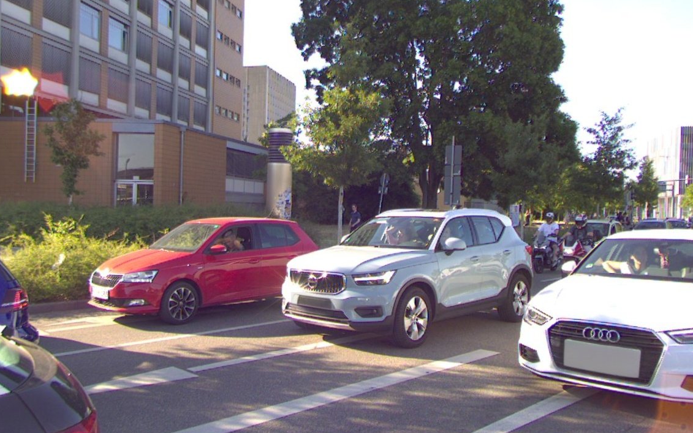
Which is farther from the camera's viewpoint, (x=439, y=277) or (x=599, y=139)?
(x=599, y=139)

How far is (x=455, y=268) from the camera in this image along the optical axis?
26.0 ft

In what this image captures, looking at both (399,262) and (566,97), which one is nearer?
(399,262)

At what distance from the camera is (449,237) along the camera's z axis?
783 centimetres

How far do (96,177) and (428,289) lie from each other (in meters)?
23.2

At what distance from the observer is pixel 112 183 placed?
26.9m

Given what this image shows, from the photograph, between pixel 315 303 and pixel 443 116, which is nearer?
pixel 315 303

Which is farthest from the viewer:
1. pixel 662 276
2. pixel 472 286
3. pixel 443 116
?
pixel 443 116

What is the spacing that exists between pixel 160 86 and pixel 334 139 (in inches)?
1490

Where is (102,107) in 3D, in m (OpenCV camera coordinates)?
(-16.99, -7.33, 40.89)

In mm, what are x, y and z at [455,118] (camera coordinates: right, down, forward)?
(5583, -4911, 32410)

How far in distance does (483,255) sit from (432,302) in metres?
1.30

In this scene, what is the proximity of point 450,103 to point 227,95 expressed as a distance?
32.3 meters

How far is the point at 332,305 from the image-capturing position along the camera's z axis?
7116mm

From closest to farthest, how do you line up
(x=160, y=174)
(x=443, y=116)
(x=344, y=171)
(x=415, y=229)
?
1. (x=415, y=229)
2. (x=344, y=171)
3. (x=160, y=174)
4. (x=443, y=116)

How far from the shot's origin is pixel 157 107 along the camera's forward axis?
4868 centimetres

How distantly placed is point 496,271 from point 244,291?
367 cm

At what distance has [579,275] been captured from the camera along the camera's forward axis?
602 centimetres

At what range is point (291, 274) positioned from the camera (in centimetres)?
767

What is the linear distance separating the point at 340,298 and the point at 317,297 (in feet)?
1.08

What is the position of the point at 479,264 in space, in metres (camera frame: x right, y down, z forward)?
(1.74, 0.61, 8.30)

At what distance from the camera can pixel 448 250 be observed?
7875mm

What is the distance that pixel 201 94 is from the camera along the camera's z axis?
185 feet
